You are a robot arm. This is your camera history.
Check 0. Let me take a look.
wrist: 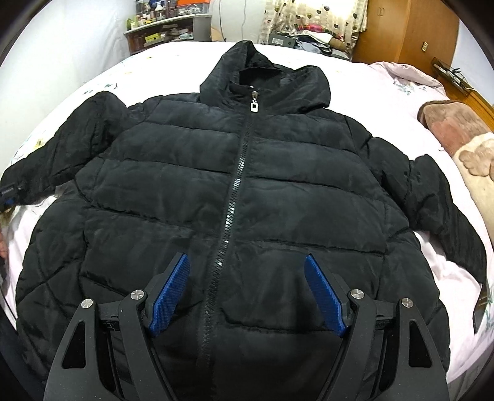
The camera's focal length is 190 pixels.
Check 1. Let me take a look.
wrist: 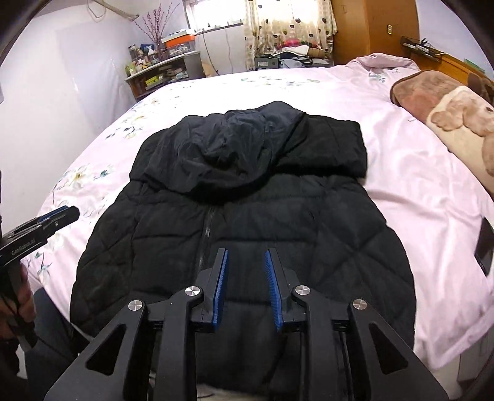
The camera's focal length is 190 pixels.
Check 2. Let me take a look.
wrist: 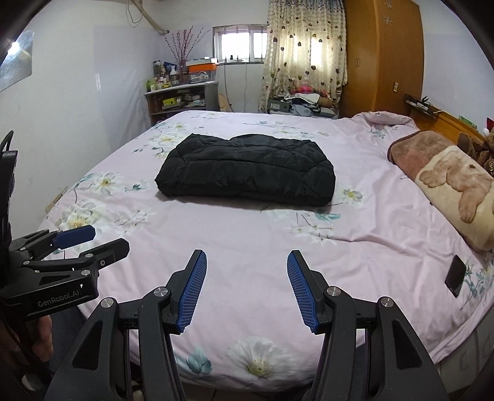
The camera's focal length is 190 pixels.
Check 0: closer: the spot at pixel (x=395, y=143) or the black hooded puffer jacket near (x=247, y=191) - The black hooded puffer jacket near (x=247, y=191)
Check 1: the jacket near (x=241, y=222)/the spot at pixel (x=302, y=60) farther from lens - The spot at pixel (x=302, y=60)
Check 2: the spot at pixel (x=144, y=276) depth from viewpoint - 32.1 centimeters
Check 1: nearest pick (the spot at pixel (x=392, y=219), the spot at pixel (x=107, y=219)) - The spot at pixel (x=392, y=219)
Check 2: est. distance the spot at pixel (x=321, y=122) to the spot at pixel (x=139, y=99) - 175.6 centimeters
